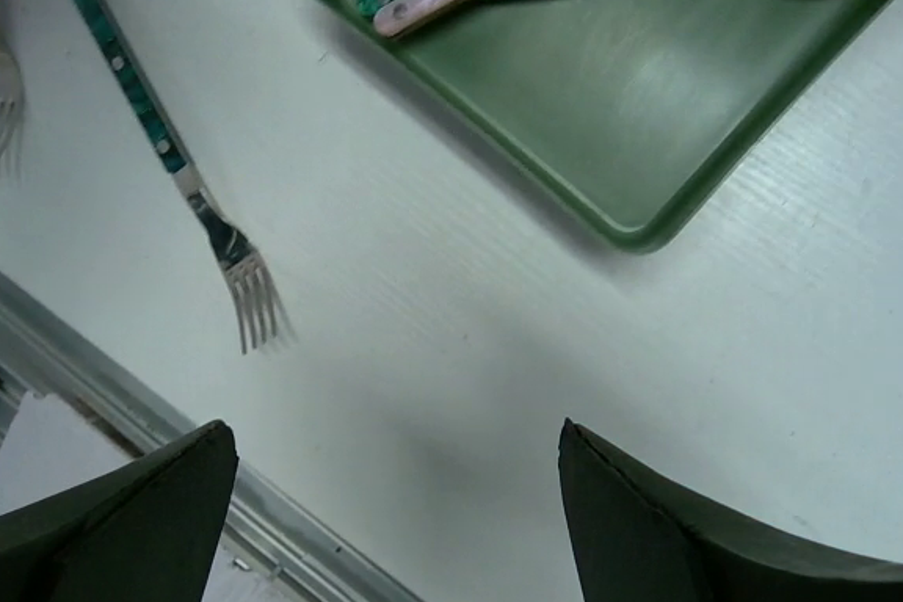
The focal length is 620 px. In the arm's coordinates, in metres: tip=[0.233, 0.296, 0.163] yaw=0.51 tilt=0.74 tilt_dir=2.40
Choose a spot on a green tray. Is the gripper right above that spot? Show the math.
Green tray: pixel (629, 93)
Where the gripper would land: (496, 344)
Offset right in the picture ≈ 0.053 m
Offset up in the picture ≈ 0.109 m
Picture right, in the arm's axes = (cos(yaw), sin(yaw)) = (cos(0.51), sin(0.51)) = (0.873, 0.488)
Picture up, in the arm's axes = (-sin(yaw), cos(yaw)) = (-0.488, 0.873)
Move = offset right × picture right + offset up × picture up = 0.053 × (0.873, 0.488) + 0.109 × (-0.488, 0.873) = (-0.007, 0.121) m
Goal = tip + move = (0.233, 0.296) + (-0.007, 0.121) = (0.226, 0.417) m
Length of the move = √((-0.007)² + 0.121²) = 0.121 m
Lined up (within 0.02 m)? 0.121 ≥ 0.02, so no
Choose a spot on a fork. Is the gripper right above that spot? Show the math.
Fork: pixel (2, 76)
Where the gripper would land: (496, 344)
Offset right in the picture ≈ -0.271 m
Offset up in the picture ≈ 0.134 m
Picture right, in the arm's axes = (cos(yaw), sin(yaw)) = (cos(0.51), sin(0.51)) = (0.873, 0.488)
Picture up, in the arm's axes = (-sin(yaw), cos(yaw)) = (-0.488, 0.873)
Move = offset right × picture right + offset up × picture up = -0.271 × (0.873, 0.488) + 0.134 × (-0.488, 0.873) = (-0.302, -0.015) m
Goal = tip + move = (0.233, 0.296) + (-0.302, -0.015) = (-0.069, 0.281) m
Length of the move = √((-0.302)² + (-0.015)²) = 0.302 m
Lined up (within 0.02 m)? 0.302 ≥ 0.02, so no
